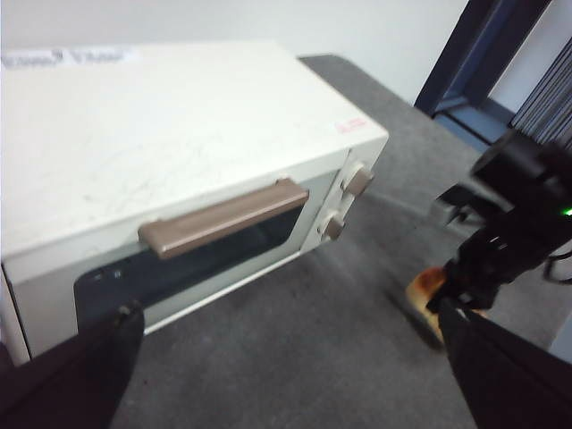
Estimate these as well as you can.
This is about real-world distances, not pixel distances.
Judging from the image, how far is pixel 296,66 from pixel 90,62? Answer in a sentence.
The real-world distance between pixel 296,66 and pixel 90,62 is approximately 8.7in.
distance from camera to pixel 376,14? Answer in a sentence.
From the viewpoint of this photo, pixel 376,14 is 45.1in away.
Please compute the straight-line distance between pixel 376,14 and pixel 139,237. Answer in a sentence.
Between pixel 376,14 and pixel 139,237, the distance is 43.4in.
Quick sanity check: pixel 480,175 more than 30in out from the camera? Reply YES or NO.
NO.
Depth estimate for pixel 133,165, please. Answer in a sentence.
The camera sees pixel 133,165 at a depth of 11.1in.
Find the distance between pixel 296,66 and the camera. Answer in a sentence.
The camera sees pixel 296,66 at a depth of 18.8in.
